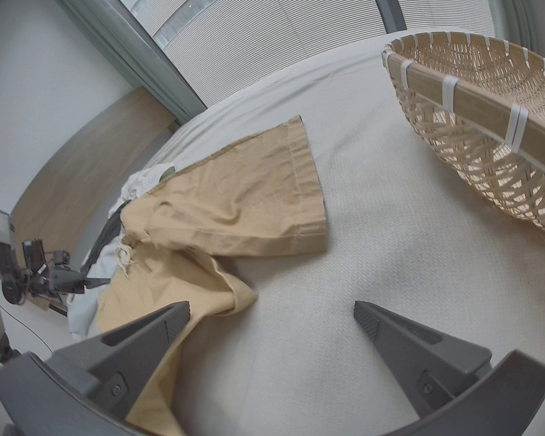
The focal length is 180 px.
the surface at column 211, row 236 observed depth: 13.9 centimeters
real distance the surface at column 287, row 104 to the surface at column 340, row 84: 11.8 centimeters
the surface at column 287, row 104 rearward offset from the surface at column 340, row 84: 5.7 centimeters
